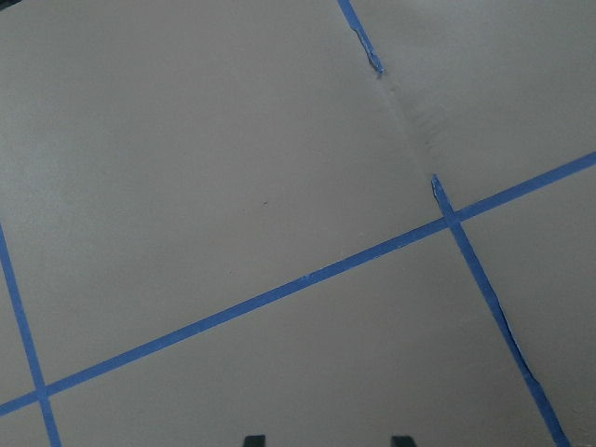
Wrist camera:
[request] Say the depth of the point at [418, 225]. In millimeters, please.
[reply] Roughly 376mm
[request] Estimate depth: the point at [153, 84]. In millimeters, please.
[reply] Roughly 434mm
[request] What distance is the point at [168, 362] from the camera at in millimeters?
[reply] Roughly 389mm
[request] From the point at [547, 176], how far is the point at [418, 225] in millimeters?
[reply] Roughly 115mm
[request] From this vantage point, how far off is the point at [394, 88] in millimeters?
[reply] Roughly 398mm
[request] Find the distance between the point at [547, 176] and the camera. In millimeters, please.
[reply] Roughly 367mm
[request] Is the point at [464, 284] out past 700mm from the camera?
[reply] No
